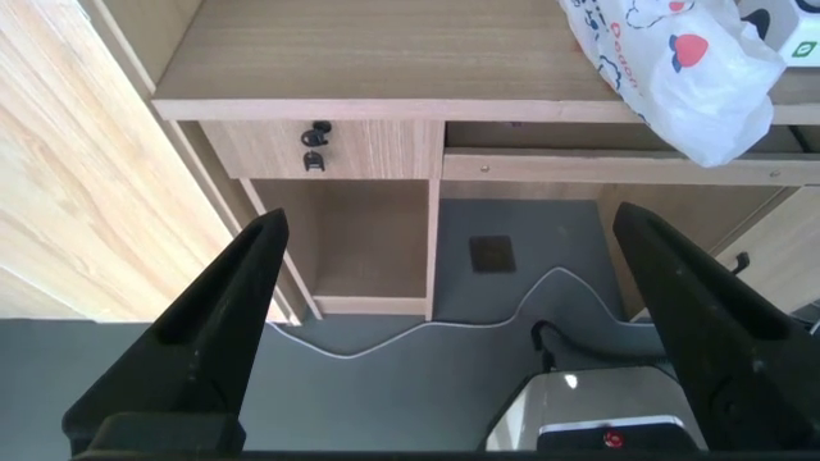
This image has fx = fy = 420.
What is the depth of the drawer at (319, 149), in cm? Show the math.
Actual size ~ 28.3 cm
Endpoints: (215, 149), (442, 149)
Size in the image = 442 - 215 = 227 px
Distance from the camera = focal length * actual size / size in the image = 420 * 28.3 / 227 = 52.4 cm
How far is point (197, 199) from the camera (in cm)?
58.5
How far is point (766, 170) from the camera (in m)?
0.544
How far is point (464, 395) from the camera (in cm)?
96.0
